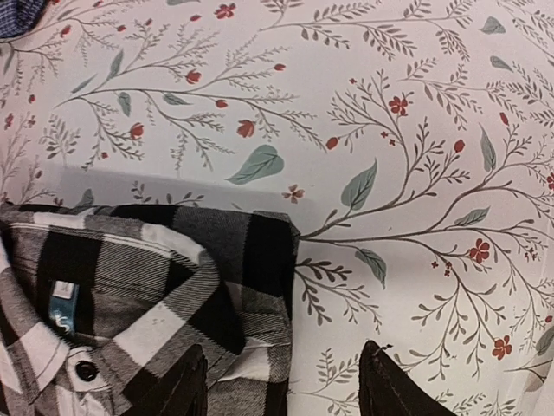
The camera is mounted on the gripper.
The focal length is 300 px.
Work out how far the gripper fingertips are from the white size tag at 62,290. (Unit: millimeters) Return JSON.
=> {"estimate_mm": 121}
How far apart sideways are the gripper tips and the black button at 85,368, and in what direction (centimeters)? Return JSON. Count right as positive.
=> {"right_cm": -10.6}
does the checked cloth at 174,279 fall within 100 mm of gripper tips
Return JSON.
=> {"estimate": true}
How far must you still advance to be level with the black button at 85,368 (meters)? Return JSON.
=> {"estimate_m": 0.009}
